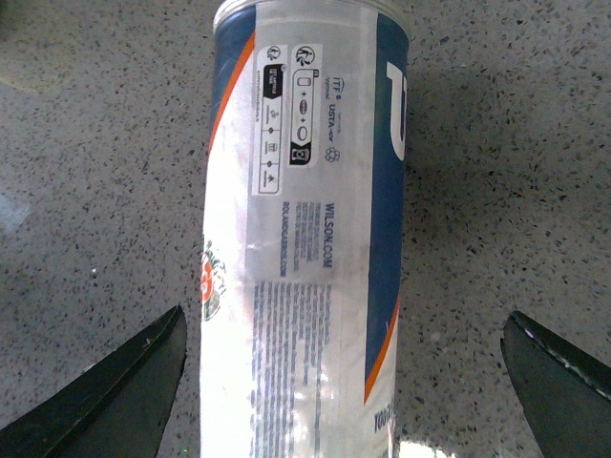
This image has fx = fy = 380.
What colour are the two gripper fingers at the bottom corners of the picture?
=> The gripper fingers are black.
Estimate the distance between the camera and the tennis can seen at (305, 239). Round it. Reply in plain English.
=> Approximately 10 cm.
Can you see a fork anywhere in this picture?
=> No, there is no fork in view.
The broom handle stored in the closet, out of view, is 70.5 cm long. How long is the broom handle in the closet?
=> 70.5 cm
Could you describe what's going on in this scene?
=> A cylindrical can with Wilson and Roland Garros web addresses printed on its label is on a dark, speckled surface. Two gripper fingers reach in from the bottom corners, one on either side of it, without touching it.
